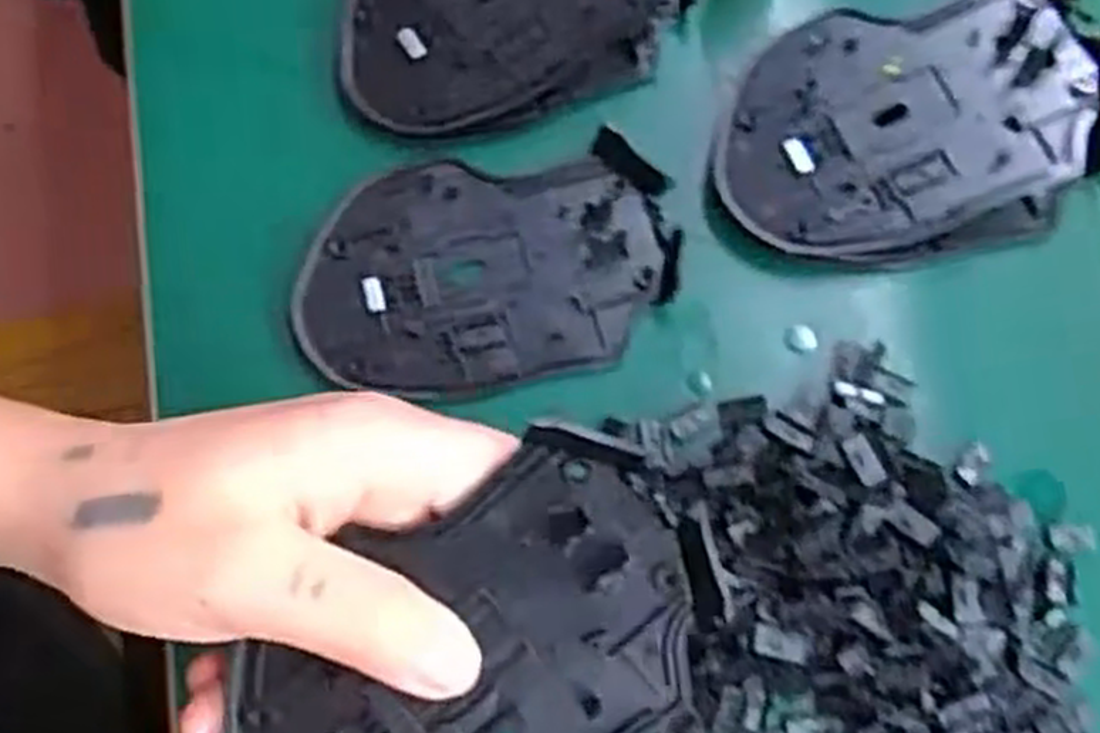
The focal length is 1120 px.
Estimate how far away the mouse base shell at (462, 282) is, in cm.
33.7
